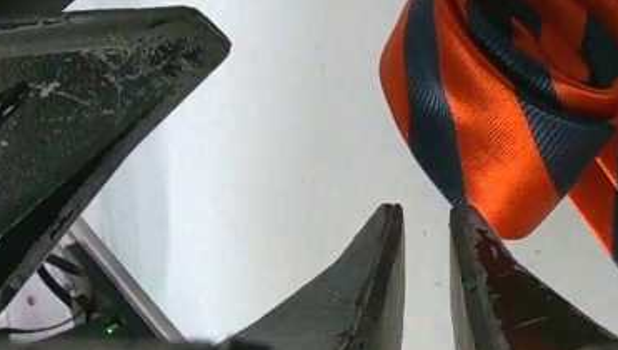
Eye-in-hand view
### What's the range from the camera to point <590, 185>?
Roughly 191 millimeters

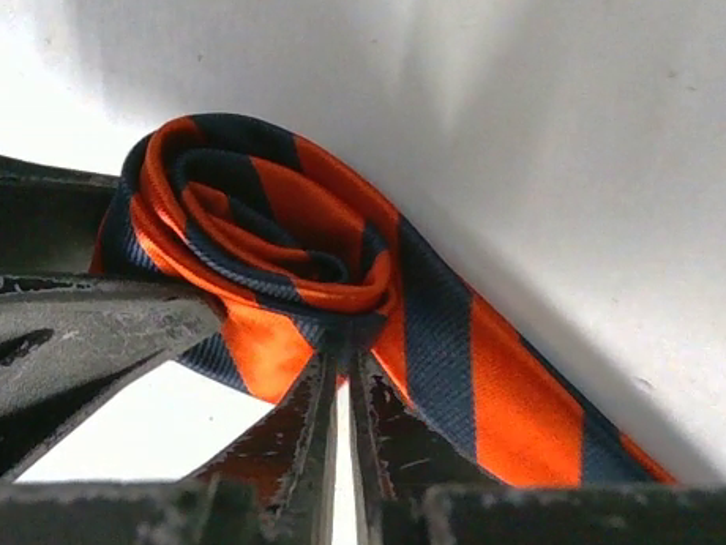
### What's the range from the camera to point <704, 458>?
Roughly 131 millimeters

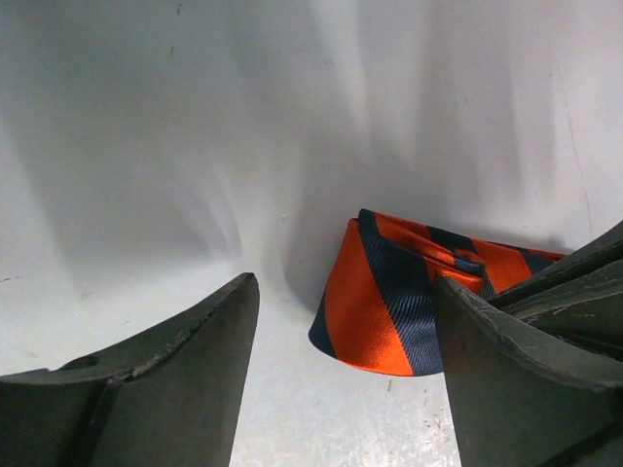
### What's the range from the camera to point <200, 100>?
Roughly 156 millimeters

